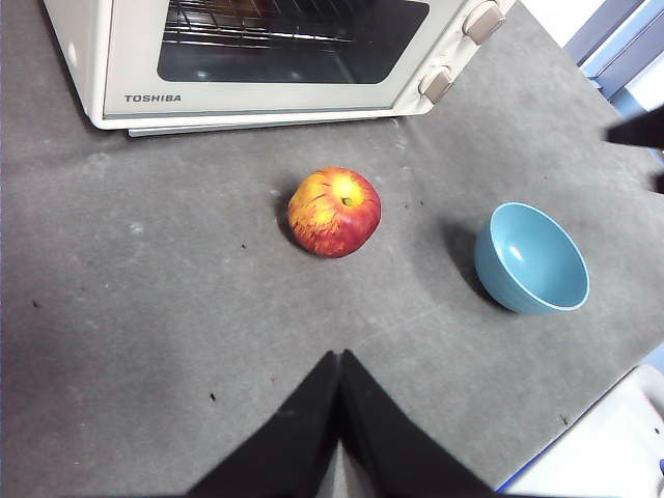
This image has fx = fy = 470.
The forward offset of the blue bowl near (531,269) from the gripper's fingertips along the approach axis is 371 mm.
You point straight at the cream-white Toshiba oven near (160,66) after moving 127 mm to the left and 75 mm up.
The picture puts the cream-white Toshiba oven near (160,66) at a depth of 332 mm.
The distance from the fingertips to the apple near (335,204) is 257 mm.
Measured left/right from the fingertips, the blue bowl near (531,269) sits 208 mm to the right.
